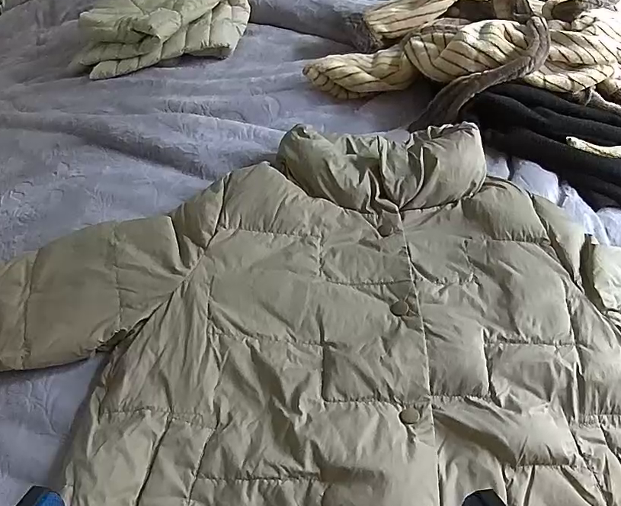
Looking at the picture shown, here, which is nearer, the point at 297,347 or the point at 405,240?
the point at 297,347

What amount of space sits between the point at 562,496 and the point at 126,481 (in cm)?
33.0

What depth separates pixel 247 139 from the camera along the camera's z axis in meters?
0.621

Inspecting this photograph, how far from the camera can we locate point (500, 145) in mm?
606

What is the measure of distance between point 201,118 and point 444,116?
13.37 inches

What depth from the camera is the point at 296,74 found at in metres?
0.776

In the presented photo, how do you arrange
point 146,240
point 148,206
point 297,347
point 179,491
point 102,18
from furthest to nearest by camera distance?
point 102,18 > point 148,206 > point 146,240 > point 297,347 > point 179,491

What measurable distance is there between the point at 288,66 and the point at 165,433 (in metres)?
0.684

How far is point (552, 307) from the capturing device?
0.405 metres

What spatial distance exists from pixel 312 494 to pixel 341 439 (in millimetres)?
46

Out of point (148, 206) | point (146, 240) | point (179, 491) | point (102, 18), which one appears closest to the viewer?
point (179, 491)

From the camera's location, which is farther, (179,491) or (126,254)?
(126,254)

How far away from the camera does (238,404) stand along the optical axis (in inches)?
13.38

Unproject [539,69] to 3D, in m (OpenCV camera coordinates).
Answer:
(0.341, -0.287, 0.602)

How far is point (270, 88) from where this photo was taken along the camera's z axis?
735 millimetres

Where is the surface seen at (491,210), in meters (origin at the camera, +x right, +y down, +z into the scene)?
(0.195, -0.052, 0.476)

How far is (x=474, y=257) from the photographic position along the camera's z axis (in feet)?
1.494

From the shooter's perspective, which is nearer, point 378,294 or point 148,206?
point 378,294

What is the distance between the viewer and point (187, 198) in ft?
1.758

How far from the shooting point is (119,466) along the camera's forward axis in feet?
0.947

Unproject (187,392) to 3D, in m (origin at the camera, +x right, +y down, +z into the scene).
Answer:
(-0.097, 0.108, 0.343)

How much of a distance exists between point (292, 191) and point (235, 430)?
0.843ft

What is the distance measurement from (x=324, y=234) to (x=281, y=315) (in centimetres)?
10.8
